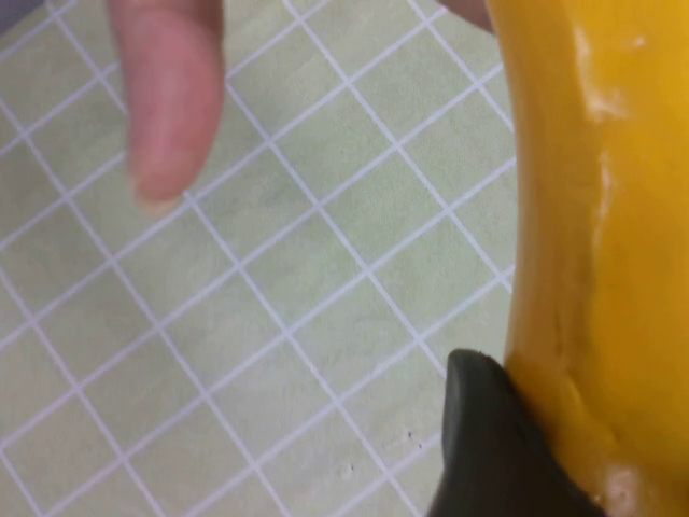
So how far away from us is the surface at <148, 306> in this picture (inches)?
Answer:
12.4 in
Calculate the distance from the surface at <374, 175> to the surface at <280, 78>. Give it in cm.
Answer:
6.8 cm
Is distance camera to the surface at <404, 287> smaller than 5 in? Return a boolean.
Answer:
False
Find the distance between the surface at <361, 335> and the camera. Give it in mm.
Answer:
305 mm
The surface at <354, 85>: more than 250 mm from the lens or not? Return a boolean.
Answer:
True
